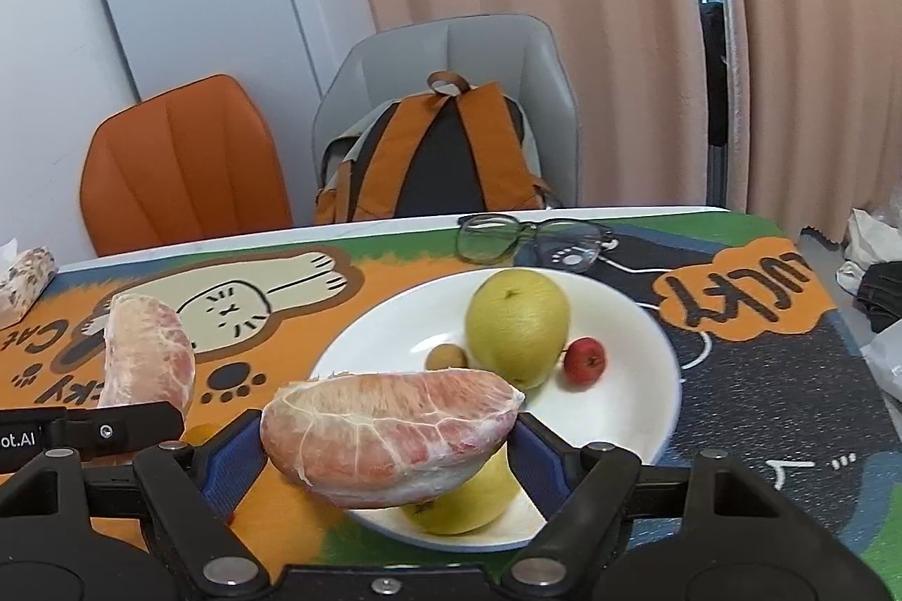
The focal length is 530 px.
Prompt: Which way should the plate near (630, 408) be pushed to move it toward the nearest side edge of the photo, right or left?
[a] right
[b] left
Response: [a]

Prompt: If the camera were level and pointing due south, would the tissue box near (1, 303) be toward the west or east?
[a] west
[b] east
Response: [b]

Prompt: If the image were mistakenly rotated a full 360 degrees, which side of centre would the plate near (630, 408) land on, left or right?
[a] right
[b] left
Response: [a]

